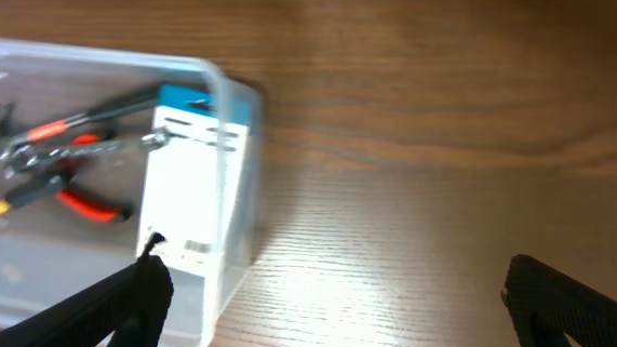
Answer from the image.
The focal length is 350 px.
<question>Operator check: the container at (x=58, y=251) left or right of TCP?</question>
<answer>Left.</answer>
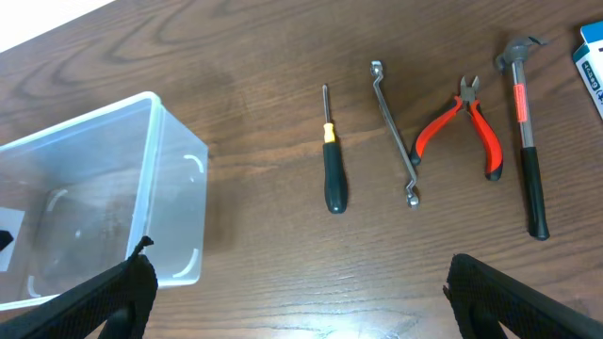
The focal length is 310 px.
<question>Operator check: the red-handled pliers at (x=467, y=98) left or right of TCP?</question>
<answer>Right.</answer>
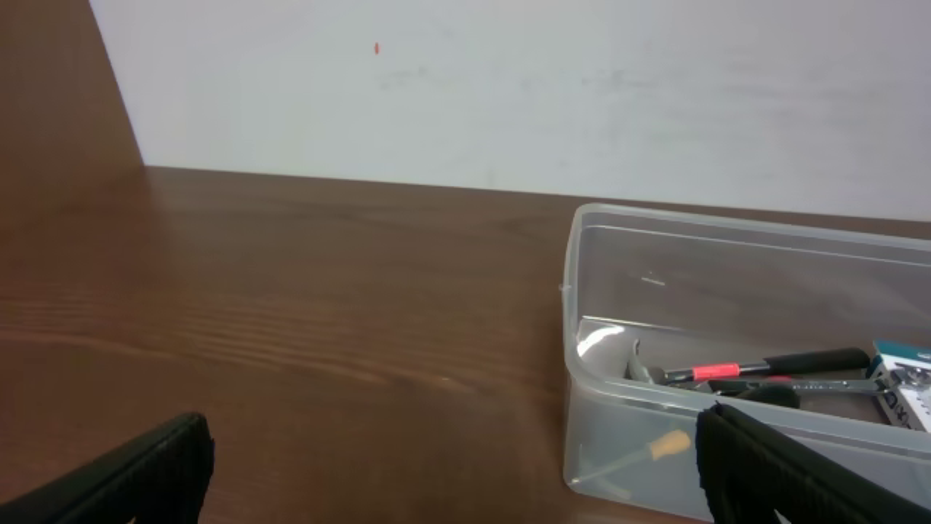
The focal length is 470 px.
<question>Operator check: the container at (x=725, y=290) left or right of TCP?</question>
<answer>Right.</answer>
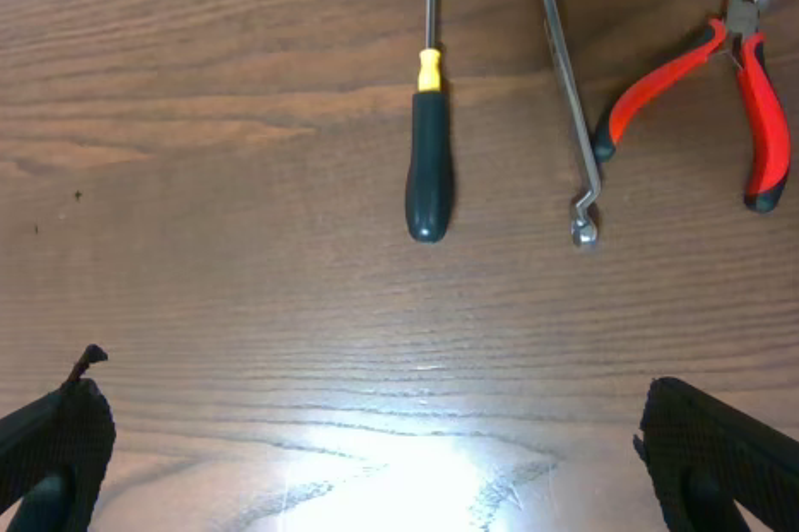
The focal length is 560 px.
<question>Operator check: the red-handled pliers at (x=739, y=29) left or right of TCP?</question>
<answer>Right.</answer>
